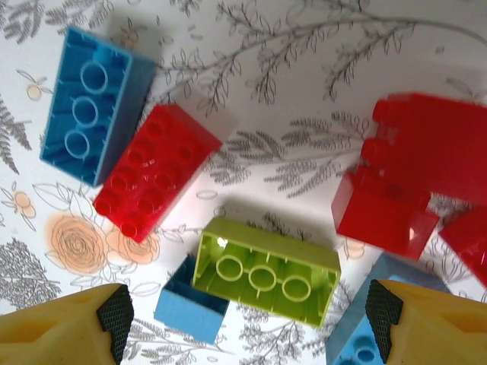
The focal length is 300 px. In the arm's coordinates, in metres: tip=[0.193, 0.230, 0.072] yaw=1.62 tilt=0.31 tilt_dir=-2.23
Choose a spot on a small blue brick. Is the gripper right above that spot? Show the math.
Small blue brick: at (186, 304)
Where the gripper would land: (272, 235)
Offset right in the image ~ -0.038 m
Offset up in the image ~ -0.031 m
Image right, in the arm's axes = (cos(yaw), sin(yaw)) = (cos(1.62), sin(1.62)) = (-0.049, 0.999)
Image up, in the arm's axes = (-sin(yaw), cos(yaw)) = (-0.999, -0.049)
Move = offset right * image right + offset up * image up = -0.038 * (-0.049, 0.999) + (-0.031) * (-0.999, -0.049) = (0.033, -0.036) m
New position = tip + move = (0.193, 0.230) + (0.033, -0.036) = (0.226, 0.194) m
Length of the move = sqrt(0.033**2 + (-0.036)**2) = 0.049 m
Lined up (within 0.02 m)? 0.049 >= 0.02, so no
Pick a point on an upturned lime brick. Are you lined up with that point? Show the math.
Upturned lime brick: at (266, 270)
Where the gripper would land: (272, 235)
Offset right in the image ~ -0.003 m
Offset up in the image ~ -0.021 m
Image right, in the arm's axes = (cos(yaw), sin(yaw)) = (cos(1.62), sin(1.62)) = (-0.049, 0.999)
Image up, in the arm's axes = (-sin(yaw), cos(yaw)) = (-0.999, -0.049)
Move = offset right * image right + offset up * image up = -0.003 * (-0.049, 0.999) + (-0.021) * (-0.999, -0.049) = (0.021, -0.002) m
New position = tip + move = (0.193, 0.230) + (0.021, -0.002) = (0.214, 0.228) m
Length of the move = sqrt(0.021**2 + (-0.002)**2) = 0.021 m
Lined up (within 0.02 m)? 0.021 >= 0.02, so no
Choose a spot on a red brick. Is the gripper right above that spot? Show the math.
Red brick: at (156, 171)
Where the gripper would land: (272, 235)
Offset right in the image ~ -0.053 m
Offset up in the image ~ 0.030 m
Image right, in the arm's axes = (cos(yaw), sin(yaw)) = (cos(1.62), sin(1.62)) = (-0.049, 0.999)
Image up, in the arm's axes = (-sin(yaw), cos(yaw)) = (-0.999, -0.049)
Move = offset right * image right + offset up * image up = -0.053 * (-0.049, 0.999) + 0.030 * (-0.999, -0.049) = (-0.027, -0.054) m
New position = tip + move = (0.193, 0.230) + (-0.027, -0.054) = (0.166, 0.176) m
Length of the move = sqrt((-0.027)**2 + (-0.054)**2) = 0.060 m
Lined up (within 0.02 m)? 0.060 >= 0.02, so no
